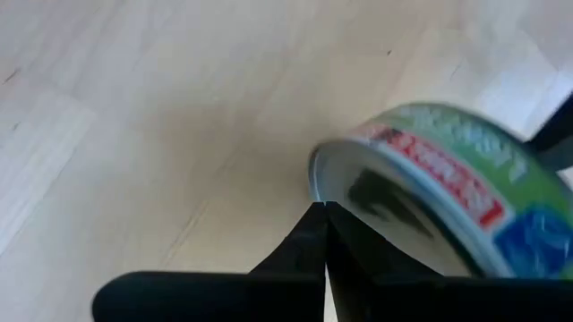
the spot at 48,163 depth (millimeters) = 94
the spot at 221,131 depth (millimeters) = 113
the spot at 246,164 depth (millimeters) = 118
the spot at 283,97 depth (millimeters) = 120
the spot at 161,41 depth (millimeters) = 102
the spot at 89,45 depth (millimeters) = 95
